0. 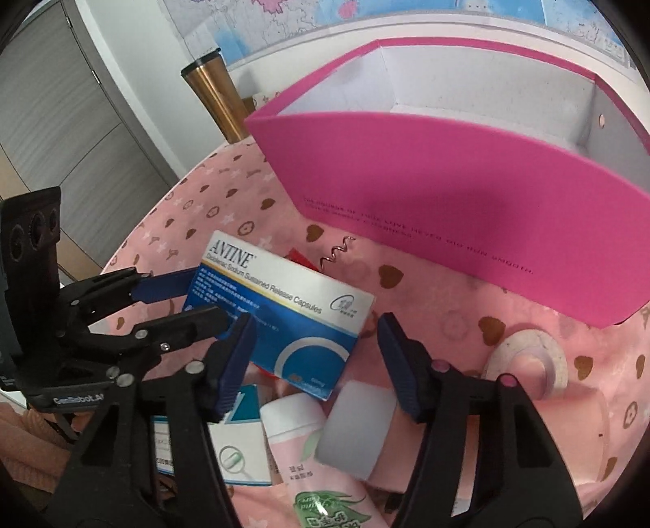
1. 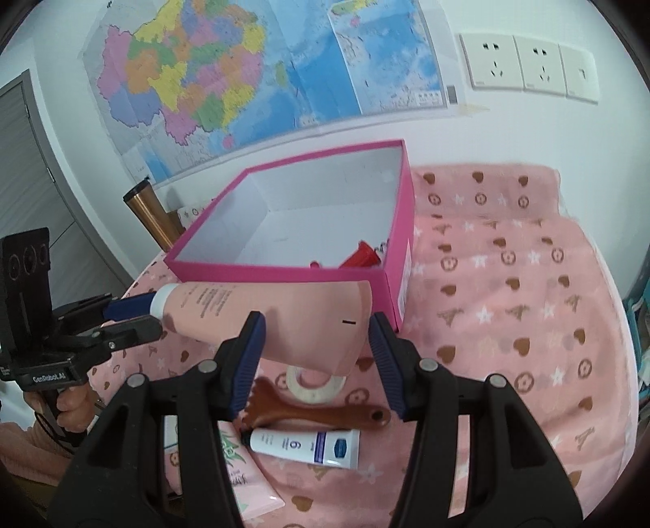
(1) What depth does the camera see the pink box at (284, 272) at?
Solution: 19.8 cm.
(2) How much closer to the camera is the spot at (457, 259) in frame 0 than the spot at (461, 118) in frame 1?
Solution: 14.0 cm.
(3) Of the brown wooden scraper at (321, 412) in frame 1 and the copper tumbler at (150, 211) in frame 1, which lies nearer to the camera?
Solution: The brown wooden scraper.
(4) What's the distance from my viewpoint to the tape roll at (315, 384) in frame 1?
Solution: 21.7 cm.
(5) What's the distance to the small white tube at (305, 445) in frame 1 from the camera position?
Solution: 16.0 cm.
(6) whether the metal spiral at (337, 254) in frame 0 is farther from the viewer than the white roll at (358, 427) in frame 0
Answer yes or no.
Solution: Yes.
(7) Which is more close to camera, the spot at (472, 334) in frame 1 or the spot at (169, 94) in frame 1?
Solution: The spot at (472, 334) in frame 1.
